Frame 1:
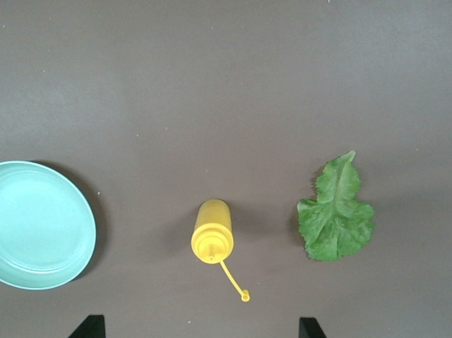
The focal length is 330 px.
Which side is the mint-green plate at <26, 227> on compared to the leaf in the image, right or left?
left
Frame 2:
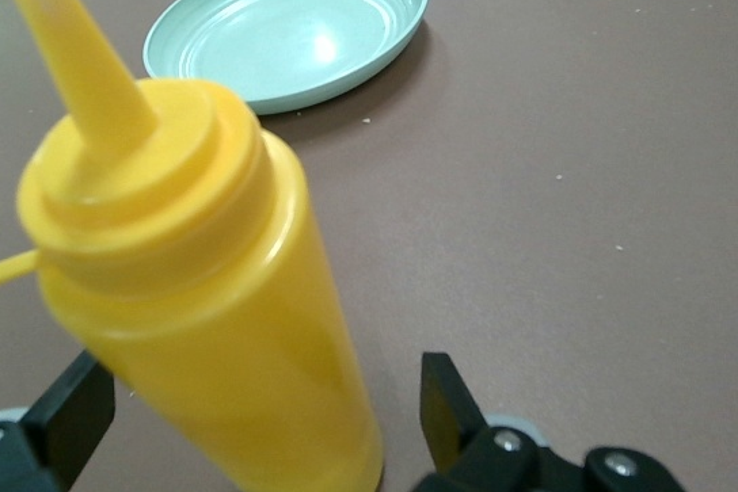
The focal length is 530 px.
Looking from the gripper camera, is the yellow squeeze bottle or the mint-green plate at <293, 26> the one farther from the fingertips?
mint-green plate
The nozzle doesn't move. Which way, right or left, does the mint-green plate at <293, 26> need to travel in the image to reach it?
left
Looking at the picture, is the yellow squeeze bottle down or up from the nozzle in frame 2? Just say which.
down
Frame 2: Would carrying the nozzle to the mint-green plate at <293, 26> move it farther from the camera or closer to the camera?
farther
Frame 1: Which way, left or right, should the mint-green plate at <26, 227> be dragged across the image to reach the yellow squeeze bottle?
right
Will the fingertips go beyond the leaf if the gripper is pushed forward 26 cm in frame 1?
no
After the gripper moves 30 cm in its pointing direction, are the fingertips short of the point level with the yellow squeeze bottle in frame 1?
no
